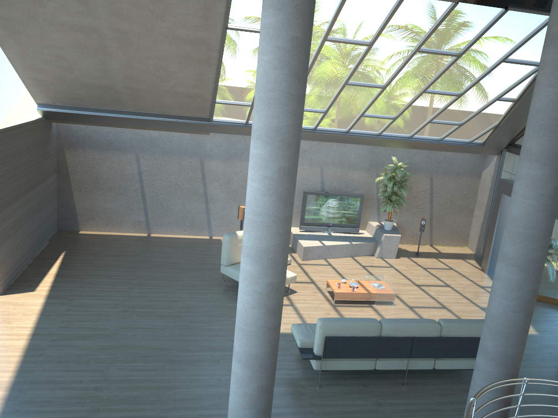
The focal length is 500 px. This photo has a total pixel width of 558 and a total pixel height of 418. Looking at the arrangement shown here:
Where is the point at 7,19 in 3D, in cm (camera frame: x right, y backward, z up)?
(-400, -730, 280)

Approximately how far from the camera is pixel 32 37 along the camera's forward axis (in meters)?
7.74

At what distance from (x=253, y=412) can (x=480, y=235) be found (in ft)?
34.8

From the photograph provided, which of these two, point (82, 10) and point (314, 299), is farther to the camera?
point (314, 299)

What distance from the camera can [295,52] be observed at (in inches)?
137

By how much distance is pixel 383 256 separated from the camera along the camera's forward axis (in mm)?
12200

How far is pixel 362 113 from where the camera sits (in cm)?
1019

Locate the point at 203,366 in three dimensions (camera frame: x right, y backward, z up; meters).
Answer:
(-1.05, -6.89, -2.19)

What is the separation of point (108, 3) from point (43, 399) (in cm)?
526

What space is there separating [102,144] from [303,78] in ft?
29.8

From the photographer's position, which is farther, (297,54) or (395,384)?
(395,384)

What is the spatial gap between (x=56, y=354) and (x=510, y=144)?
1061 centimetres

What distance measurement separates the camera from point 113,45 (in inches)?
313

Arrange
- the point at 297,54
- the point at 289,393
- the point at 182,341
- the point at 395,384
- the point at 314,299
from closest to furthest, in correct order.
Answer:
1. the point at 297,54
2. the point at 289,393
3. the point at 395,384
4. the point at 182,341
5. the point at 314,299

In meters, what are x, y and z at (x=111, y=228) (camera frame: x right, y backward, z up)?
(-4.08, -12.10, -0.48)

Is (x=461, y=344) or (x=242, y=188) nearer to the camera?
(x=461, y=344)

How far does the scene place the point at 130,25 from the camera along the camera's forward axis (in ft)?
24.4

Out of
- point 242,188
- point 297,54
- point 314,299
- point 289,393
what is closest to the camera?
point 297,54

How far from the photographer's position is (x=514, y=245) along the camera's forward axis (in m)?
4.28

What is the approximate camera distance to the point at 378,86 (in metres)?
9.08

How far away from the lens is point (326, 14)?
7.06 m

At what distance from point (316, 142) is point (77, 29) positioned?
6.39 metres

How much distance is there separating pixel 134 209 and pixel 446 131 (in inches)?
297
